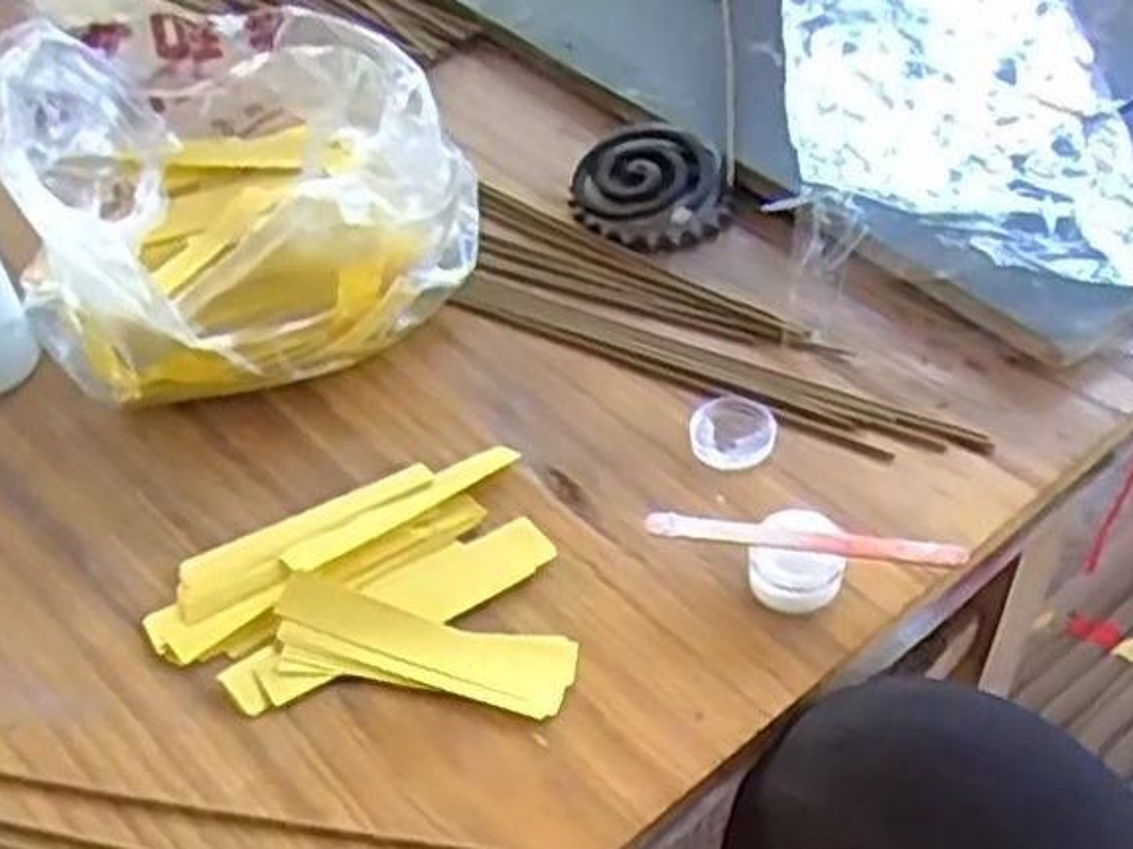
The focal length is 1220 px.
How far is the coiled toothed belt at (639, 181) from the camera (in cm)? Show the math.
Opposite edges: (569, 188), (730, 188)
Real size ≈ 8.4 cm
Size in the image = 730 − 569 = 161 px
Depth = focal length × real size ÷ size in the image = 1220 × 8.4 ÷ 161 = 63.7 cm
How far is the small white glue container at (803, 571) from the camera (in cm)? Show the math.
Opposite edges: (797, 509), (797, 616)
Real size ≈ 4.2 cm
Size in the image = 616 − 509 = 107 px
Depth = focal length × real size ÷ size in the image = 1220 × 4.2 ÷ 107 = 47.9 cm
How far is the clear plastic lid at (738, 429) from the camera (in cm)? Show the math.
Opposite edges: (688, 433), (777, 433)
Real size ≈ 4.0 cm
Size in the image = 777 − 688 = 89 px
Depth = focal length × real size ÷ size in the image = 1220 × 4.0 ÷ 89 = 54.8 cm
